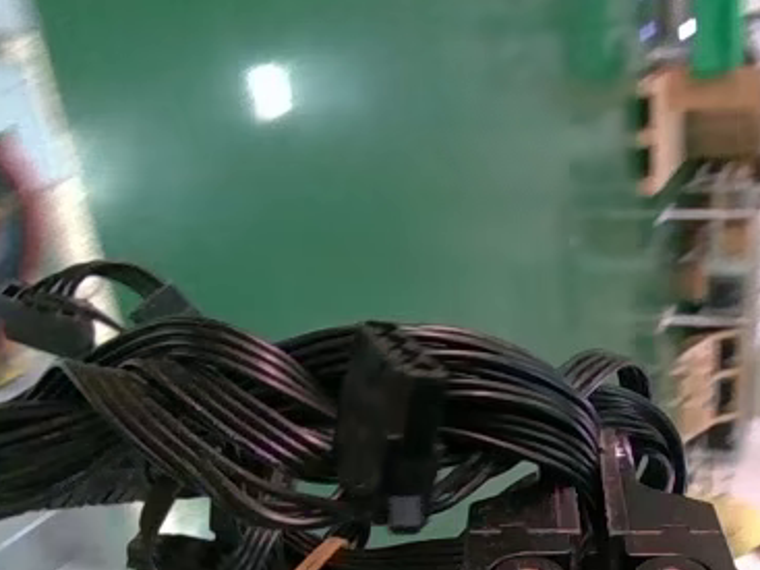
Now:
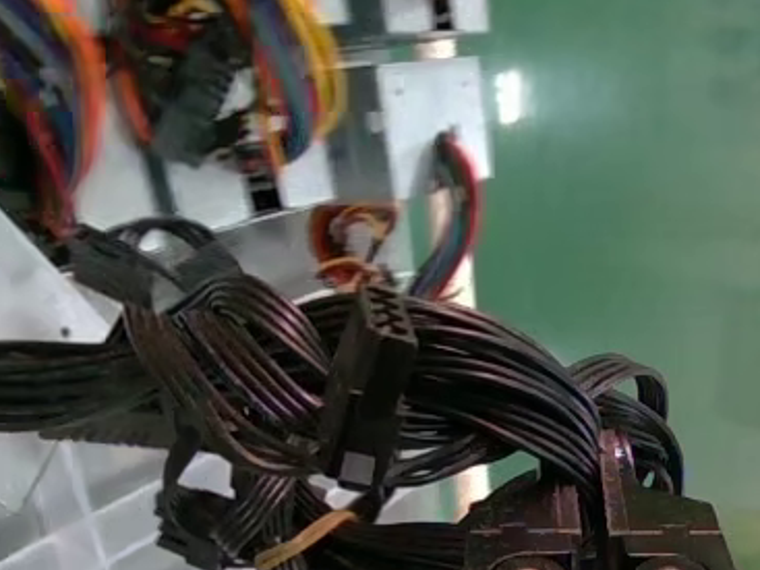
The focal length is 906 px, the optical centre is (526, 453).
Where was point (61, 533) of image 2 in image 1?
out of view
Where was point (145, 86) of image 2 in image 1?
out of view
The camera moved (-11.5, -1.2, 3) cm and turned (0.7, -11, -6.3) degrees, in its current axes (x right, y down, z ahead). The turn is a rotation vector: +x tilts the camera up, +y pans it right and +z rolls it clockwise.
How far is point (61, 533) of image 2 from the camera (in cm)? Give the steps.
Same point in image 1: out of view, so can't triangulate
Depth by eye ≈ 45.5 cm
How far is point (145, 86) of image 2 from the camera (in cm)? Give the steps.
Same point in image 1: out of view, so can't triangulate
Depth by eye ≈ 30.3 cm
